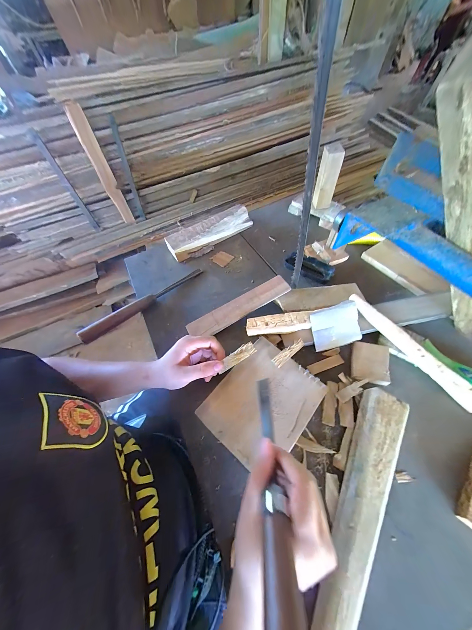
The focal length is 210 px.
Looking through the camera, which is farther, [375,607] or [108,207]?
[108,207]

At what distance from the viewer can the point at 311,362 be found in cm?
38.6

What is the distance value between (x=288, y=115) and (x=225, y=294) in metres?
1.209

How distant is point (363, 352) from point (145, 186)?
1.366 meters

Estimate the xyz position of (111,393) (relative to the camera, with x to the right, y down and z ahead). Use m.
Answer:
(-0.206, 0.131, 0.345)

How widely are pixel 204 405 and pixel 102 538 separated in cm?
18.0

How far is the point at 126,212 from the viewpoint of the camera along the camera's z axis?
1232 mm

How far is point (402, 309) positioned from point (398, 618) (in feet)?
1.338

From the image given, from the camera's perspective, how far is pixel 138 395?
54.9cm

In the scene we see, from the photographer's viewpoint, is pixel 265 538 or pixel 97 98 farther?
pixel 97 98

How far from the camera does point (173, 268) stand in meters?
0.539

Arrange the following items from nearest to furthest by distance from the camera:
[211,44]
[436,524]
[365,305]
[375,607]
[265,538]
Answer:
[265,538] → [375,607] → [436,524] → [365,305] → [211,44]

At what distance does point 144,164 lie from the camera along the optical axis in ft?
3.729

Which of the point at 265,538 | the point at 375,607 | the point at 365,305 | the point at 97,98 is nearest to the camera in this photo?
the point at 265,538

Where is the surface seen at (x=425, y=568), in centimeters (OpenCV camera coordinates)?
(22.2, 29.6, 24.3)

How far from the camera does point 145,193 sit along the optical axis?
120.6 cm

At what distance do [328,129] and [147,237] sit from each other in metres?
1.244

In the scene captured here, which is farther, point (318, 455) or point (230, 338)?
point (230, 338)

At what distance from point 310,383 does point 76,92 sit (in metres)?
1.781

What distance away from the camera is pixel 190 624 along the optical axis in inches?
11.38

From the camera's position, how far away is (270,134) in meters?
1.167

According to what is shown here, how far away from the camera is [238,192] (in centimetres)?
131.3

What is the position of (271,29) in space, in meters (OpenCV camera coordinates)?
(0.223, -1.815, 1.325)
